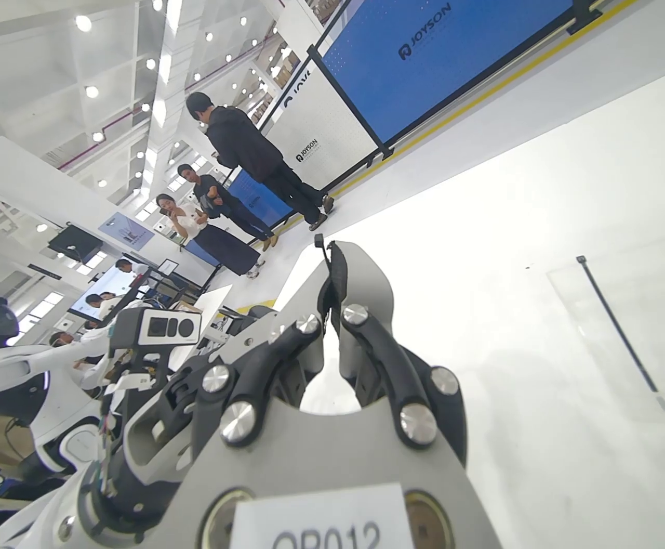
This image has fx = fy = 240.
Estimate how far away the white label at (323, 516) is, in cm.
4.7
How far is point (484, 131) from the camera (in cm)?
149.5
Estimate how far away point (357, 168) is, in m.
2.621
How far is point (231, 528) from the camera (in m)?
0.046
